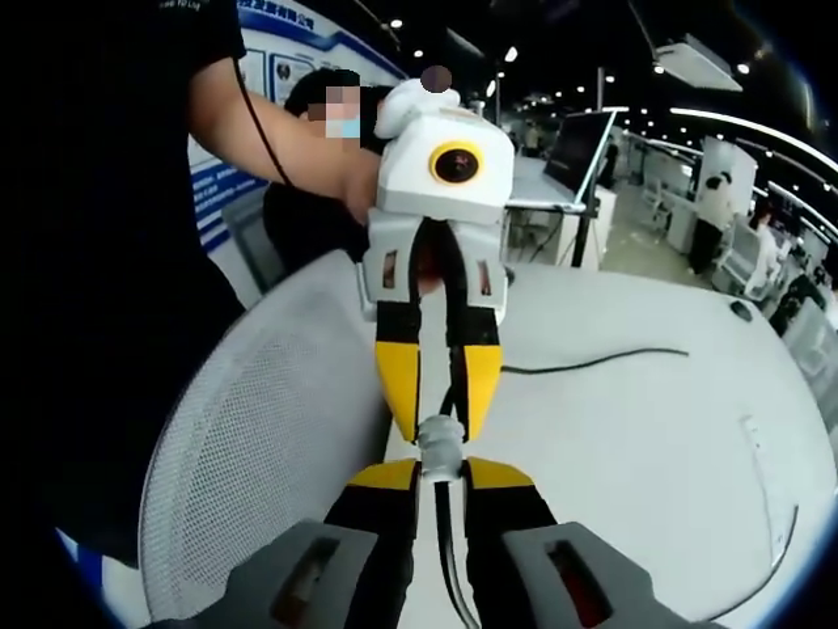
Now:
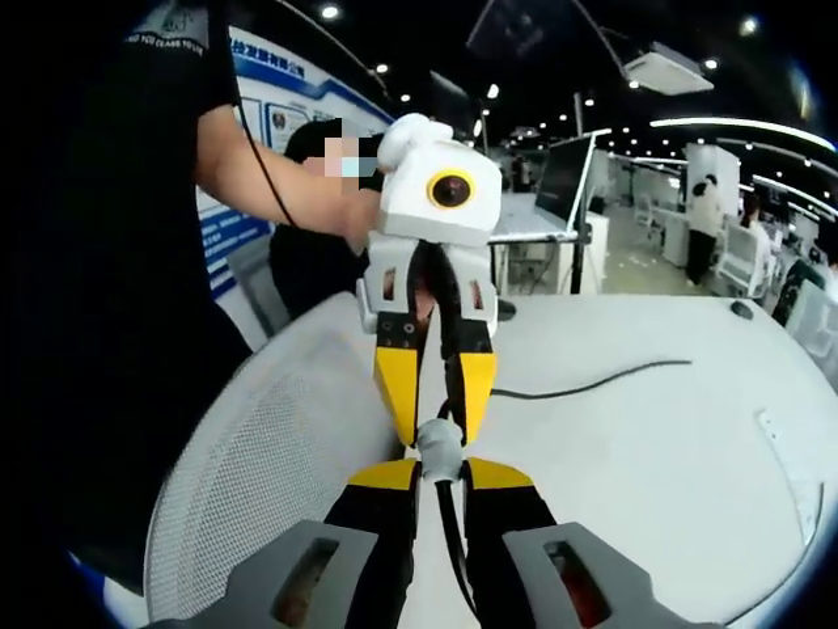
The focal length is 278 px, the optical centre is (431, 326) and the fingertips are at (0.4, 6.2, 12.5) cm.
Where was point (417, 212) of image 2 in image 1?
[419, 189]
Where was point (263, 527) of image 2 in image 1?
[252, 503]
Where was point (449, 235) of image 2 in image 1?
[456, 212]
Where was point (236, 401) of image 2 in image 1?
[226, 365]
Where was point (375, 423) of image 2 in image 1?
[365, 390]
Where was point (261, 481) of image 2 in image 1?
[248, 452]
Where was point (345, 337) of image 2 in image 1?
[338, 299]
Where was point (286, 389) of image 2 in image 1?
[277, 354]
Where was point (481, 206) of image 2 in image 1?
[490, 182]
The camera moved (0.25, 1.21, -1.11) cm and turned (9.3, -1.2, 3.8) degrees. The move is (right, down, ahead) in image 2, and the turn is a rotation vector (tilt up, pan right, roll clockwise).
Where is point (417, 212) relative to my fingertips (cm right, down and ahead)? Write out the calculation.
In image 1: (419, 189)
Lens distortion: too large to triangulate
Estimated depth ≈ 15.1 cm
Right of the camera ≈ -0.8 cm
Down from the camera ≈ -6.6 cm
Offset = (right, down, depth) - fingertips = (-0.8, -6.6, 15.1) - (0.4, 6.2, 12.5) = (-1.2, -12.8, 2.6) cm
Between the fingers? no
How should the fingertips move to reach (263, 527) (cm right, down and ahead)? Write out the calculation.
In image 1: (252, 503)
Lens distortion: too large to triangulate
Estimated depth ≈ 15.0 cm
Right of the camera ≈ -13.7 cm
Down from the camera ≈ 16.5 cm
Offset = (right, down, depth) - fingertips = (-13.7, 16.5, 15.0) - (0.4, 6.2, 12.5) = (-14.1, 10.3, 2.5) cm
Between the fingers? no
